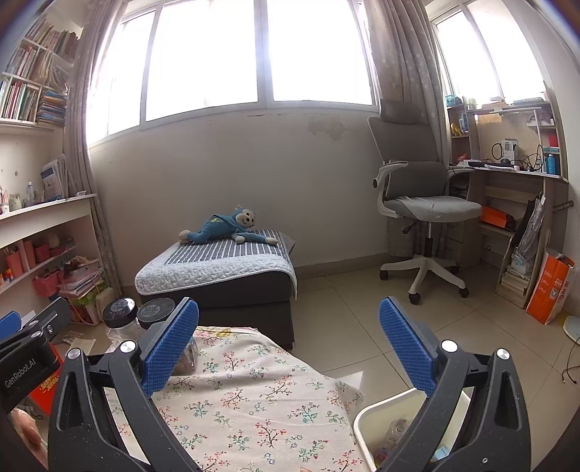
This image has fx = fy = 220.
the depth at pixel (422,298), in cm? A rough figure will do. About 100 centimetres from the camera.
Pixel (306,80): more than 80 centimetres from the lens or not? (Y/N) Y
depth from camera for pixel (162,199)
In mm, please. Roughly 1145 millimetres from the viewpoint.
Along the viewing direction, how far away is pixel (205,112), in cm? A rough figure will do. 108 centimetres, roughly.
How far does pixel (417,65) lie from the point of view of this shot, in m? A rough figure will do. About 1.01 metres.
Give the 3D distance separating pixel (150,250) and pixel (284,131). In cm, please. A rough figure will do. Close to 108 centimetres.
